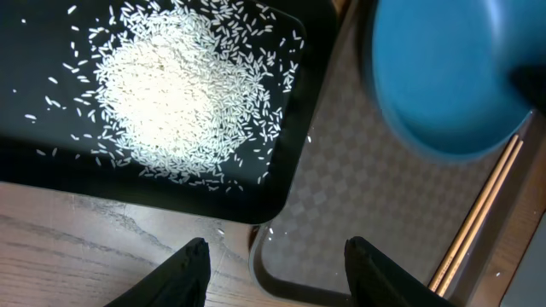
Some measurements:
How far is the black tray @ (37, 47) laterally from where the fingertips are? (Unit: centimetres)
My estimate is 16.8 cm left.
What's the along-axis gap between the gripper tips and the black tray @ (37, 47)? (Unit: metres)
Approximately 0.136 m.
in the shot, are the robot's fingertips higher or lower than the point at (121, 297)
In the shot, the robot's fingertips appear higher than the point at (121, 297).
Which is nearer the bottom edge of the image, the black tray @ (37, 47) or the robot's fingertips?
The robot's fingertips are nearer the bottom of the image than the black tray @ (37, 47).
